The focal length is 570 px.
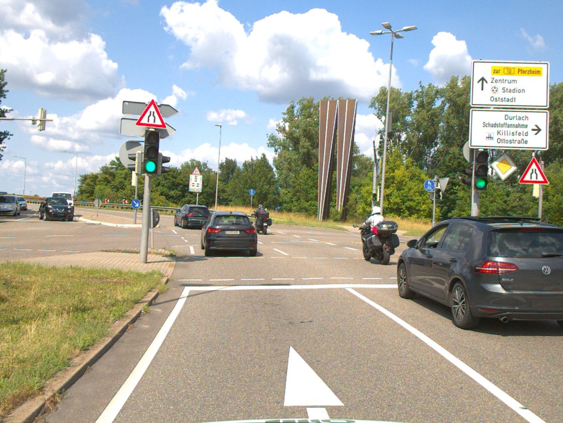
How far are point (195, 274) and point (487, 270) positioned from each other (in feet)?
26.3

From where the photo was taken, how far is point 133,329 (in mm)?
7447

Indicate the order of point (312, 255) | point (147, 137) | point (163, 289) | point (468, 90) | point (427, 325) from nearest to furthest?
point (427, 325) < point (163, 289) < point (147, 137) < point (468, 90) < point (312, 255)

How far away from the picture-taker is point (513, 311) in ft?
22.3

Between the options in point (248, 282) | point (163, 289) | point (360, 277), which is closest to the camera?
point (163, 289)

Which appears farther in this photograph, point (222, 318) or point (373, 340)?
point (222, 318)

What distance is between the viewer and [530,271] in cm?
687

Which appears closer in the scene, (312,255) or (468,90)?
(468,90)

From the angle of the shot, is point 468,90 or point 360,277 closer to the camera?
point 360,277

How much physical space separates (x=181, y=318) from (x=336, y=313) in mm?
2317

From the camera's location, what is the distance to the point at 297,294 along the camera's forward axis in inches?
414

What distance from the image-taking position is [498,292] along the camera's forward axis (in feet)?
22.9

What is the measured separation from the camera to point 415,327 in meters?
7.66

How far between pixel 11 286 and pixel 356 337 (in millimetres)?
5386

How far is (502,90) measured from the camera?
1664 cm

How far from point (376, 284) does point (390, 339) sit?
205 inches

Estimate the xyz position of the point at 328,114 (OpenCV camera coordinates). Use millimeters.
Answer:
(4821, -9468, 58099)

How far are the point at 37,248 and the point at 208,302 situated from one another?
10.8 meters

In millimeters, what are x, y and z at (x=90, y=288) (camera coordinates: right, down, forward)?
(-3247, 1252, 9649)

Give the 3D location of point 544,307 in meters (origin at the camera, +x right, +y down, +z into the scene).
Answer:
(3.17, 1.11, 6.87)

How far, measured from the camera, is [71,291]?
30.2 feet

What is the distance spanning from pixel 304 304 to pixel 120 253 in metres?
9.85

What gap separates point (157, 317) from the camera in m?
8.52
